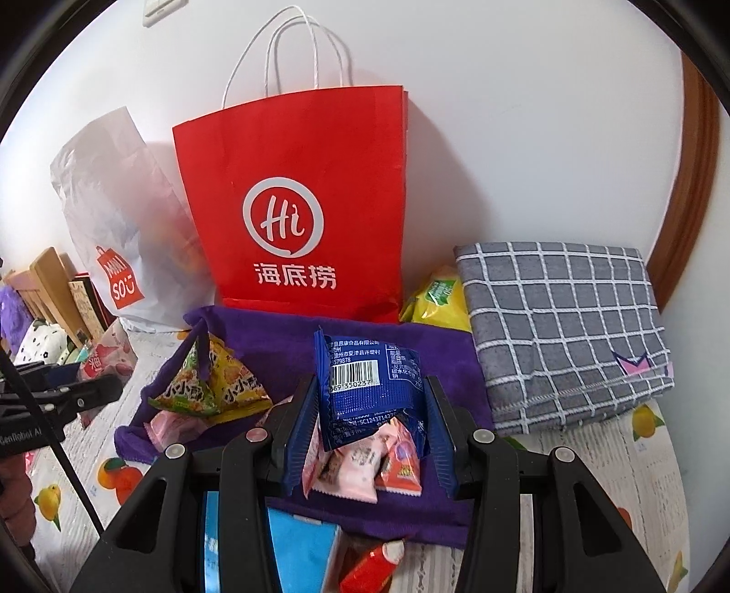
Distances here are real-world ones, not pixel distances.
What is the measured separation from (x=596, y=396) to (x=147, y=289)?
538mm

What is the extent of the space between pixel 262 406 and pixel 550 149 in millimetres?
441

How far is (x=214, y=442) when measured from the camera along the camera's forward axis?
0.219 m

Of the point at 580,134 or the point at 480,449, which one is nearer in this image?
the point at 480,449

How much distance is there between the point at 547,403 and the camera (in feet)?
0.714

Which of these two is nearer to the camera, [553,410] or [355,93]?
[355,93]

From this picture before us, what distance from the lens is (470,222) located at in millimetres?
332

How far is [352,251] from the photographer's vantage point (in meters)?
0.258

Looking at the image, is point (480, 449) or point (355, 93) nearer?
point (480, 449)

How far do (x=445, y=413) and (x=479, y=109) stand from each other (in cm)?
31.7

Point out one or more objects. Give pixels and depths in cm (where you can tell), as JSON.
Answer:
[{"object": "red packet", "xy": [374, 566]}, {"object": "red paper bag", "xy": [301, 205], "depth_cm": 23.2}, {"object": "white plastic bag", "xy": [119, 219]}, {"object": "dark blue snack packet", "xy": [370, 388], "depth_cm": 10.5}, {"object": "folded grey checked cloth", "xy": [561, 329], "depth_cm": 27.3}, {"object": "yellow-green packet", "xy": [438, 301], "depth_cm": 31.2}]

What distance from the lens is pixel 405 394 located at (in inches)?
4.12

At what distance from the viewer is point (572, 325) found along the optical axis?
0.275 m

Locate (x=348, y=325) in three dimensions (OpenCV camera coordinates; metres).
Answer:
(-0.024, 0.017, 0.307)

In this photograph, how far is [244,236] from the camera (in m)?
0.260

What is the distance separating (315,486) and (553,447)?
0.226 meters

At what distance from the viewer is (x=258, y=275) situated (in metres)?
0.294

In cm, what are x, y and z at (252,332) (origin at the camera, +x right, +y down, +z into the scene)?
(-14.6, 2.6, 32.3)
